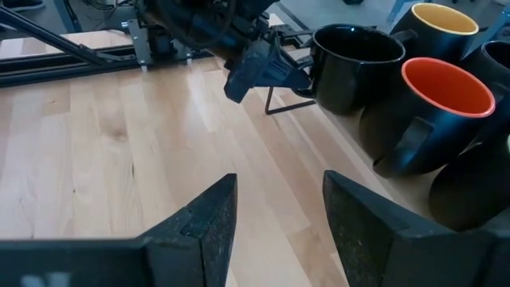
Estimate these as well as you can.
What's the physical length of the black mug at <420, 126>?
Approx. 14.0 cm
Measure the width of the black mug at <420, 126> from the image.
Approx. 8.7 cm
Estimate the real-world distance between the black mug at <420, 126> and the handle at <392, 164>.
Approx. 4.6 cm
